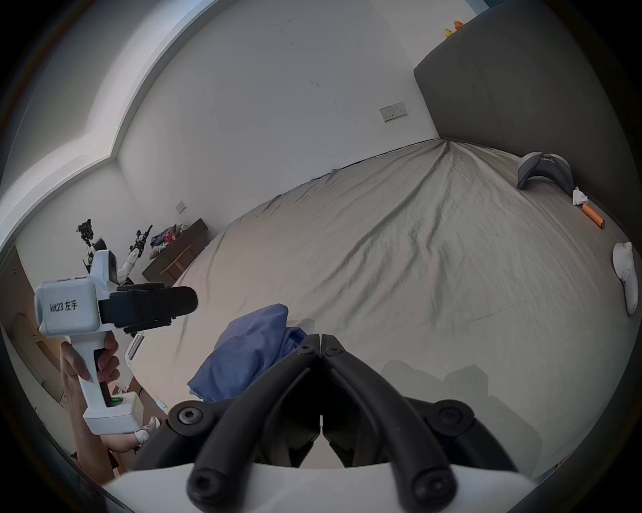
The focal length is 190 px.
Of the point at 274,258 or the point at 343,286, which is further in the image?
the point at 274,258

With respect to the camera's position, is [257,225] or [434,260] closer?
[434,260]

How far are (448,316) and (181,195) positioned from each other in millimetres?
2241

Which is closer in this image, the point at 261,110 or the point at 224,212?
the point at 261,110

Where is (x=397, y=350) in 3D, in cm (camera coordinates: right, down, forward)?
(9.1, 11.2, 19.7)

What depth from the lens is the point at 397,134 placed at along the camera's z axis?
3.388 ft

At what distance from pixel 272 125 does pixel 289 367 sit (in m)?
1.474

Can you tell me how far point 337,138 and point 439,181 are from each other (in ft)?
3.024

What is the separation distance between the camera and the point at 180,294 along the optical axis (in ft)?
0.562

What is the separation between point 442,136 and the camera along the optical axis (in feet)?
2.896

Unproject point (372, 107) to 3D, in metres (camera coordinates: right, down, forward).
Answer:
(0.333, -0.973, 0.956)

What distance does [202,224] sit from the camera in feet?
5.689

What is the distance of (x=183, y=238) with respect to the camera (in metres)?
1.508

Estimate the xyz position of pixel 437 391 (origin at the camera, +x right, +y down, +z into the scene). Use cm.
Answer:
(11.8, 13.6, 13.7)

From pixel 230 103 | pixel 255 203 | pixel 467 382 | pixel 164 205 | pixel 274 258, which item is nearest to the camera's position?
pixel 467 382

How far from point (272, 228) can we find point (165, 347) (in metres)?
0.652

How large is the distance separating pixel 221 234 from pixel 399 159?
1390 mm

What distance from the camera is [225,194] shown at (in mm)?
1516

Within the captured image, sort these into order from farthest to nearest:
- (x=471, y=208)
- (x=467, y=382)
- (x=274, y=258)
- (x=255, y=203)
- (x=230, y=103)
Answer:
(x=255, y=203), (x=230, y=103), (x=274, y=258), (x=471, y=208), (x=467, y=382)

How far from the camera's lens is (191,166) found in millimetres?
1365

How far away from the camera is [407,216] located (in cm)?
40.0

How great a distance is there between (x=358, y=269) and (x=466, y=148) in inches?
30.50

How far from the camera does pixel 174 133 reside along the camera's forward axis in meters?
1.154
